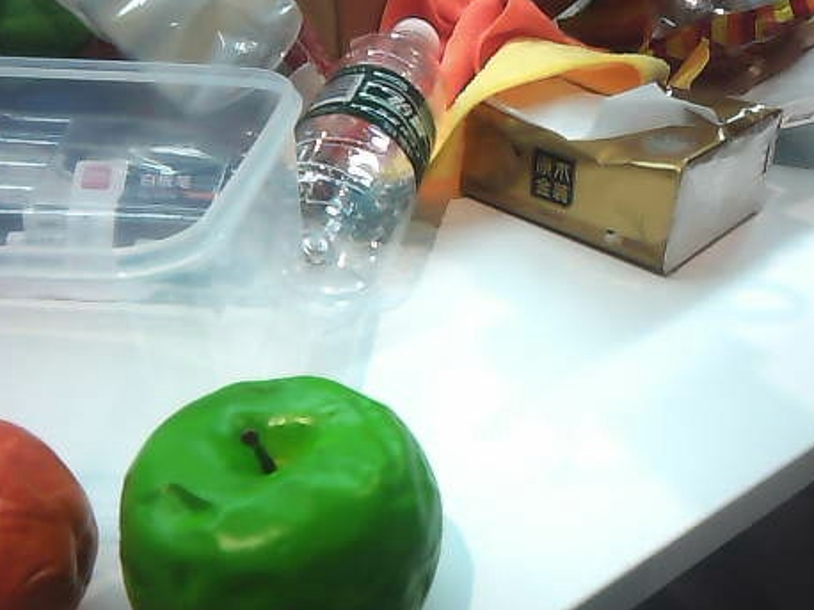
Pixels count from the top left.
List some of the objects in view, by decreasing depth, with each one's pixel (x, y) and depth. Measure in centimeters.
yellow cloth: [521, 61]; 42.9 cm
gold cardboard box: [653, 200]; 36.9 cm
clear plastic bottle: [365, 143]; 36.1 cm

